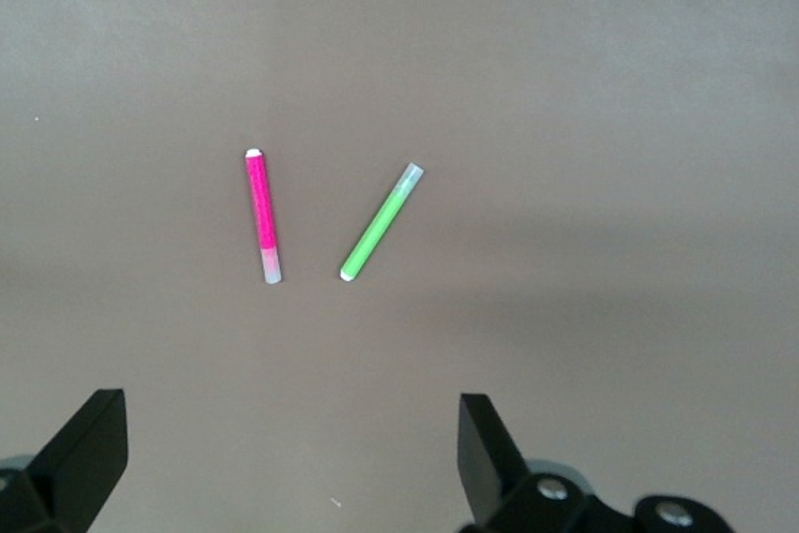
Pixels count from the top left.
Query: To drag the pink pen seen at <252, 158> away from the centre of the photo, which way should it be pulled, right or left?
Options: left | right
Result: left
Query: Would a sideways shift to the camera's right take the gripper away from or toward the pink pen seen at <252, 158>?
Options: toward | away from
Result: away from
